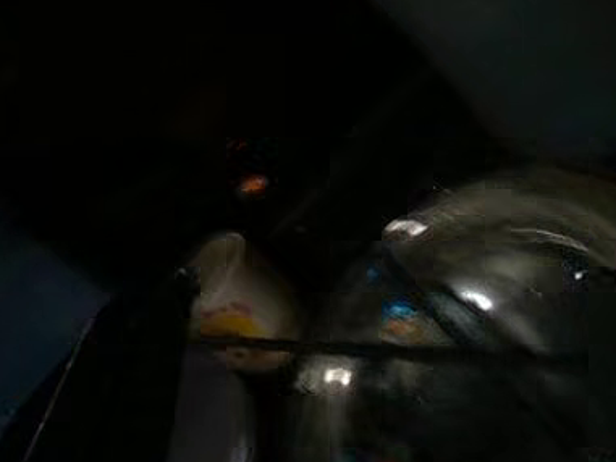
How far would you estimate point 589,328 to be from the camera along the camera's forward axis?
0.095 metres

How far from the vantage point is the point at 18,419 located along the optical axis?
74 millimetres

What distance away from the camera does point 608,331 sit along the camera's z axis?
0.093 meters

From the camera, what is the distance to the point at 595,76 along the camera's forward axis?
12.79 inches

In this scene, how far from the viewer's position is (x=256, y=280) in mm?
472

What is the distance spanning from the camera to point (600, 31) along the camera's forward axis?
31.1 centimetres

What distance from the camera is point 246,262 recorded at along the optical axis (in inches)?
18.68

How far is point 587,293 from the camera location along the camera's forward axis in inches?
3.94
